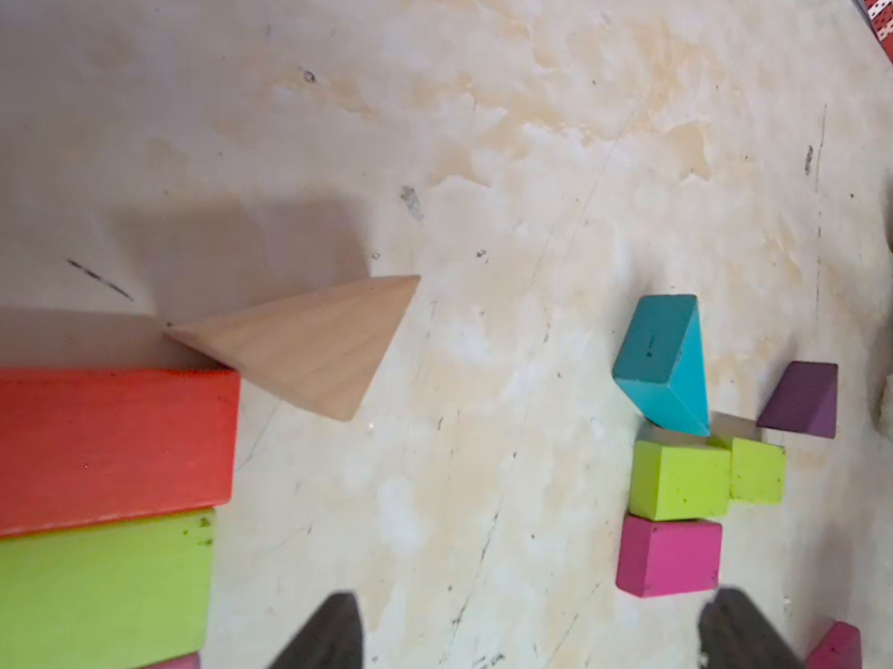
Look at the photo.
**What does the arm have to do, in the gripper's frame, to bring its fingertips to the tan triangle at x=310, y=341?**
left by 5.1 cm, then up by 1.2 cm, then forward by 5.9 cm

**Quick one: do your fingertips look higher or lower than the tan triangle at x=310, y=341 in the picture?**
lower

